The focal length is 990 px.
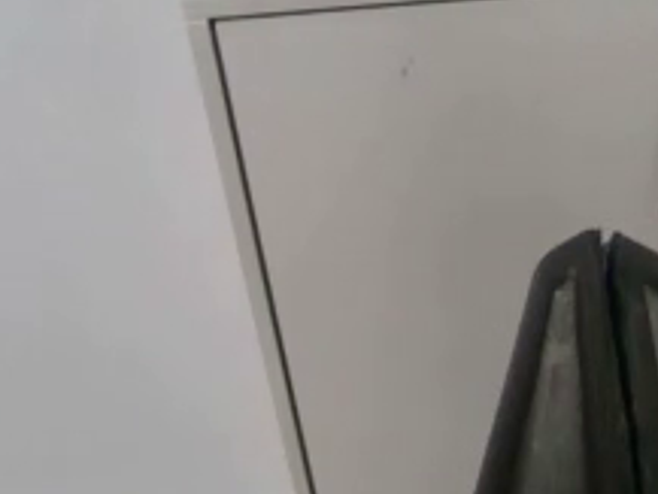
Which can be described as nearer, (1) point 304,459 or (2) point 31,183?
(1) point 304,459

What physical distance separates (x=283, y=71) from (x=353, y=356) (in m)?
0.230

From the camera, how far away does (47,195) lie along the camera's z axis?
37.08 inches

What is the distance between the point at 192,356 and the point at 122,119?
0.287 m

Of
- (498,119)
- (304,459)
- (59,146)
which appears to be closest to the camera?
(498,119)

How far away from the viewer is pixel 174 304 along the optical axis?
1030mm

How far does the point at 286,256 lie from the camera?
2.090 feet

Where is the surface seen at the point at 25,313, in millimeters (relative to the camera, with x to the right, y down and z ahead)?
(-284, 67, 1025)

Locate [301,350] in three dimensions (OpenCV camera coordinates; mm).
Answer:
(-15, 72, 694)

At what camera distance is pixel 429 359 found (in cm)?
70.4

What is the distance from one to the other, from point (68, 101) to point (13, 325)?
26.4 cm

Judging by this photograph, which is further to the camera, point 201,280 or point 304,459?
point 201,280

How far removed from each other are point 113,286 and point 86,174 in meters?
0.129

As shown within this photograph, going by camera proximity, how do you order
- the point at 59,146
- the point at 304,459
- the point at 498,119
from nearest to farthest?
1. the point at 498,119
2. the point at 304,459
3. the point at 59,146

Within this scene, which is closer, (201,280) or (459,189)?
(459,189)

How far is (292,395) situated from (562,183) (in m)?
0.253

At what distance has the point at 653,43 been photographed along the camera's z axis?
54.9cm

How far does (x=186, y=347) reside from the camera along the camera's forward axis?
1067 mm

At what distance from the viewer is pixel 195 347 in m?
1.067

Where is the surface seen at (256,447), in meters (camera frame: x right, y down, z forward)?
(-0.079, 0.233, 1.170)

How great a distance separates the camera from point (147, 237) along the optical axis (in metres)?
0.978

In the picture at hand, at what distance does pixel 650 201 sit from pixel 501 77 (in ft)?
0.469

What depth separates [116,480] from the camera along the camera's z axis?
3.895 feet
